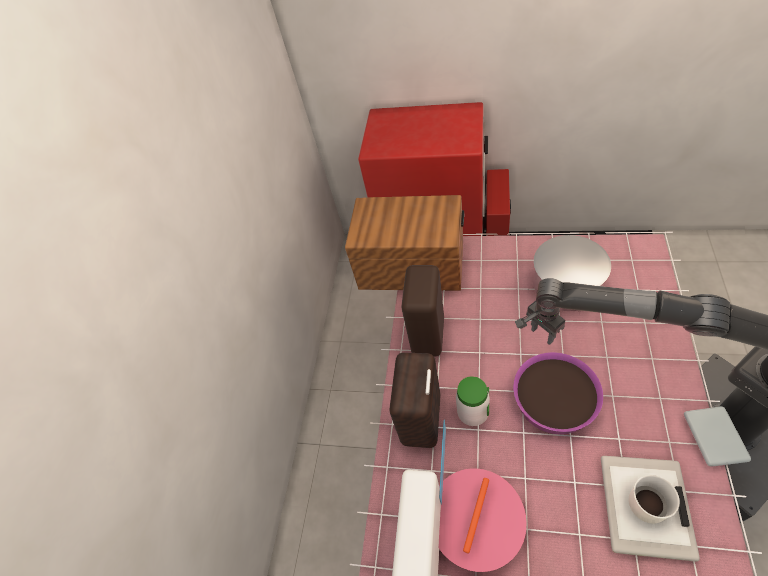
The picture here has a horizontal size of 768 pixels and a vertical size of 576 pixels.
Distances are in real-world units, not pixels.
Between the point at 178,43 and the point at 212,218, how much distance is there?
1.815 ft

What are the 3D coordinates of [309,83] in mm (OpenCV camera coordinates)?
(-373, -1023, 2519)

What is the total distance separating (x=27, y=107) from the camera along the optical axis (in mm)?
1047

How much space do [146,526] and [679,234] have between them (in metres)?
3.054

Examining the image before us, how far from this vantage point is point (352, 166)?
2.923 meters

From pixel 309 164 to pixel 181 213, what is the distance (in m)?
1.242

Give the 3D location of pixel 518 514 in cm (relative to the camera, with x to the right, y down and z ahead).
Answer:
(40.3, 67.9, 150.8)

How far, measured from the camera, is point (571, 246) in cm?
196.0

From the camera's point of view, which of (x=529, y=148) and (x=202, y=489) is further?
(x=529, y=148)

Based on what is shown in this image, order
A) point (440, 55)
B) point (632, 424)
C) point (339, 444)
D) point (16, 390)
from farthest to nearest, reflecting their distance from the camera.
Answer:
point (339, 444)
point (440, 55)
point (632, 424)
point (16, 390)

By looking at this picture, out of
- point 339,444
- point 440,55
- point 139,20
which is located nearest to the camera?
point 139,20

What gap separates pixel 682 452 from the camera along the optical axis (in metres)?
1.591

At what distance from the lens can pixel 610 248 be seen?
2.100m

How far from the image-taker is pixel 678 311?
1.312 meters

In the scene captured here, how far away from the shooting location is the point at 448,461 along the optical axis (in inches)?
66.38

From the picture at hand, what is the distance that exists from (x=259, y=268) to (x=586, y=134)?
175.8 centimetres

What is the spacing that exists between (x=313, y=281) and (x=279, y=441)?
88.2 centimetres

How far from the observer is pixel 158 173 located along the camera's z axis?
1468mm

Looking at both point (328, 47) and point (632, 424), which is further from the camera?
point (328, 47)

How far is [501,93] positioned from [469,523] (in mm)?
1912

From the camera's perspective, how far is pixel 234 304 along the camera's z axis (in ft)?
6.306

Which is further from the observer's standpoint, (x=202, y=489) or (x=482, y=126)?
(x=482, y=126)

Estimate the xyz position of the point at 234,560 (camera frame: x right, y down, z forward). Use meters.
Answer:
(-0.577, 1.052, 1.943)
